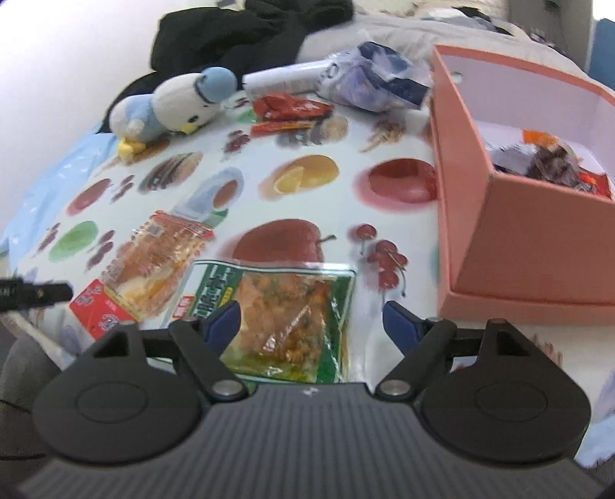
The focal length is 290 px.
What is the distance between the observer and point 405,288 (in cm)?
20.2

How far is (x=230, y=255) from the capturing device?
0.249 metres

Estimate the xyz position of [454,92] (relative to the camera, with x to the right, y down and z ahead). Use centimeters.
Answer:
(10.3, -10.6, 16.9)

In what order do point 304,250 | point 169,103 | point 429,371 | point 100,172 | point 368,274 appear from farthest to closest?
point 100,172
point 169,103
point 304,250
point 368,274
point 429,371

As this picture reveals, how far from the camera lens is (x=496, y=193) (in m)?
0.100

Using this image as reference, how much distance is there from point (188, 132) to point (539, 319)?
54.7 cm

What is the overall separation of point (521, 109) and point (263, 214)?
40.5 cm

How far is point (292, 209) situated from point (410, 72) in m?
0.248

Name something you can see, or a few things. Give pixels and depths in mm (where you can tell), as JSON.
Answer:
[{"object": "bluish plastic bag", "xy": [377, 80], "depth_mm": 326}, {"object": "green-edged pack", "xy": [280, 307], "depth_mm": 204}, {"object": "red-ended clear pack", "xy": [150, 264]}, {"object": "fruit-print cloth", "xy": [184, 180], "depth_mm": 357}, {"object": "white tube", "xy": [284, 78], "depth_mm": 462}, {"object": "blue-and-white plush bird", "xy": [173, 103], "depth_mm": 394}]

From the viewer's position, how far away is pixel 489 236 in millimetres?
117

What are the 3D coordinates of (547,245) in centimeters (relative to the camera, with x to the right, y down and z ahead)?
(11.7, 0.3, 10.5)

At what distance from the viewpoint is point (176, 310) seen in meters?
0.212

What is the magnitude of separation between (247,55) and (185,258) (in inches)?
20.83

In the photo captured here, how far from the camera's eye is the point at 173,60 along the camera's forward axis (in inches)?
21.64

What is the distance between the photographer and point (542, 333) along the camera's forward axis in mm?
150

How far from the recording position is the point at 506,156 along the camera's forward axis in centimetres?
22.4

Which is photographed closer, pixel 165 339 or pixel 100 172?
pixel 165 339

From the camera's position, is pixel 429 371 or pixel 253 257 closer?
pixel 429 371
